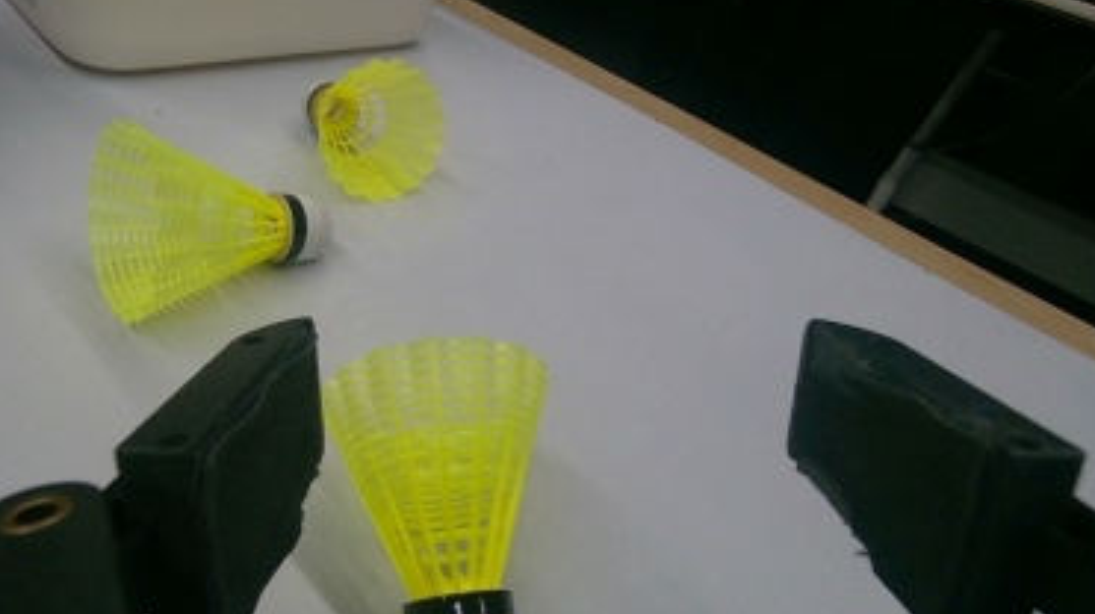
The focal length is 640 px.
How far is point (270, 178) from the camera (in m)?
0.300
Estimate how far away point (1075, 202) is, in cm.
140.9
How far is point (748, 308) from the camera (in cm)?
30.6
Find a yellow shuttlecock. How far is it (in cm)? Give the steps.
Position in the image: (187, 225)
Edges: (160, 310), (221, 172)
Span in pixels = √((221 - 160)² + (310 - 172)²) = 151 px
Actual span ≈ 5.2 cm
Depth = focal length × actual span / span in pixels = 640 × 5.2 / 151 = 22.0 cm
